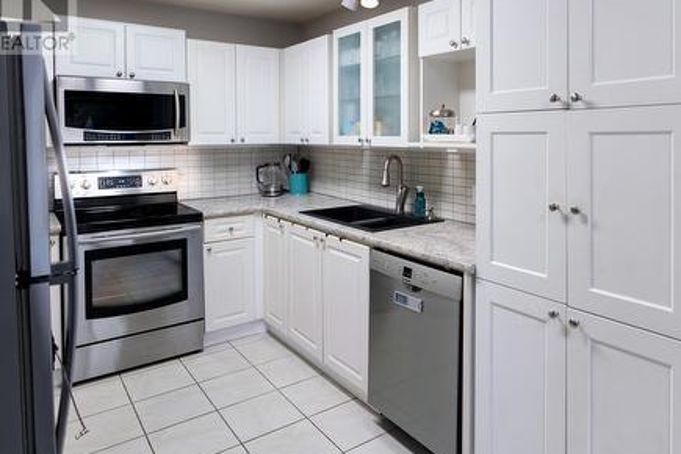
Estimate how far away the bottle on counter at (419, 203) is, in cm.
314.1
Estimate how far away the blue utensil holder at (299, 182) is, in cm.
428.9
